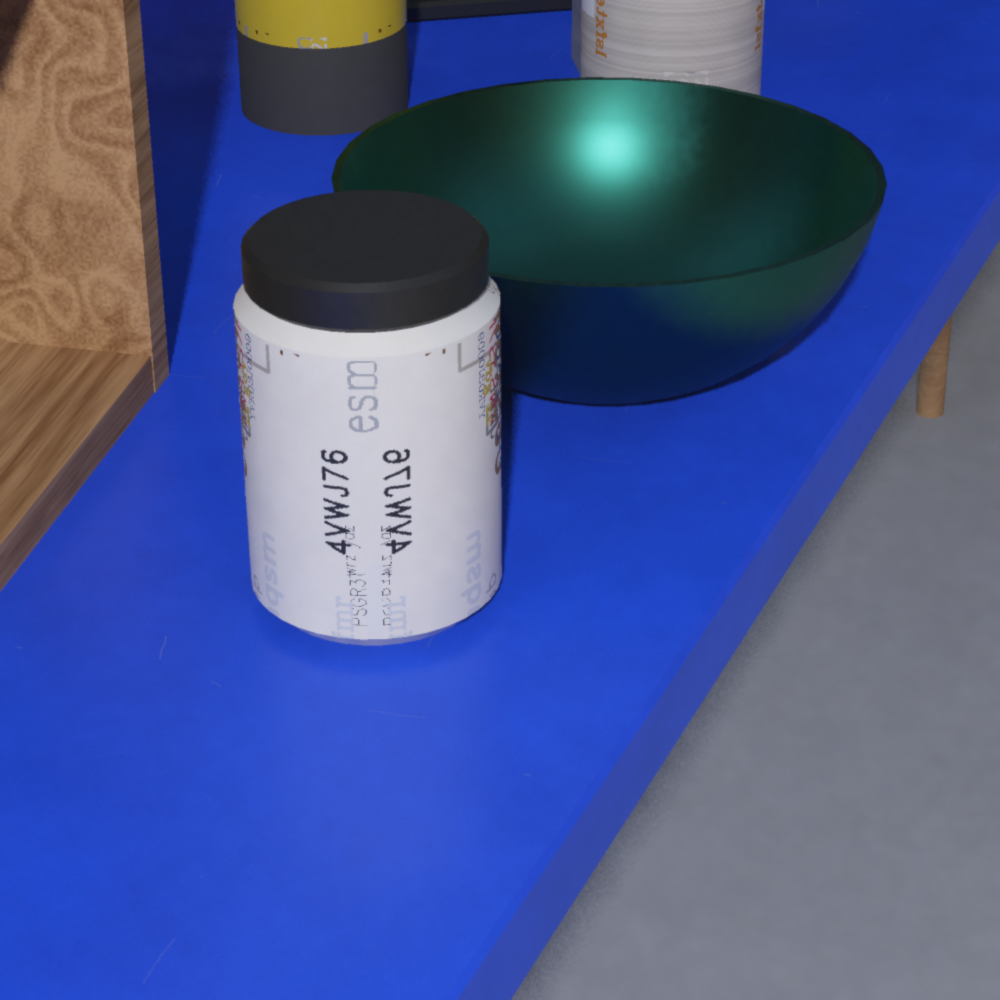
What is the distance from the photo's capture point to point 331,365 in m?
0.679

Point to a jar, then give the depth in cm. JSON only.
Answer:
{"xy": [370, 414], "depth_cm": 68.6}

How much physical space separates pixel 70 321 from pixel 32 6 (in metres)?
0.114

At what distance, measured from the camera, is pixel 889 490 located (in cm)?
241.0

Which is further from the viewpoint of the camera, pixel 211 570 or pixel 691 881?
pixel 691 881

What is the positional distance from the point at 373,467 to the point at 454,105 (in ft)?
0.913

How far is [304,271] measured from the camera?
2.227 feet

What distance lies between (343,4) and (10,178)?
26.1cm

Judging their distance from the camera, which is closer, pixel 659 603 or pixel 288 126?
pixel 659 603

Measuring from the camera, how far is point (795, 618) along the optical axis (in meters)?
2.208

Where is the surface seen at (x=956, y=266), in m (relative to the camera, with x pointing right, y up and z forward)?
(0.181, 0.093, 0.983)

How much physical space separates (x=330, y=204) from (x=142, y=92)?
141 mm

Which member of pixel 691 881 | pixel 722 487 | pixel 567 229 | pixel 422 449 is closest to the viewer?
pixel 422 449

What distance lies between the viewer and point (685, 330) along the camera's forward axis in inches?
31.50

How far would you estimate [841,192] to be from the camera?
0.896 meters

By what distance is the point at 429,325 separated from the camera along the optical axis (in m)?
0.684

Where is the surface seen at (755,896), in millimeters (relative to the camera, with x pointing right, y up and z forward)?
(193, -299, 1867)

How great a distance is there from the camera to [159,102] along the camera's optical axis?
3.703 feet
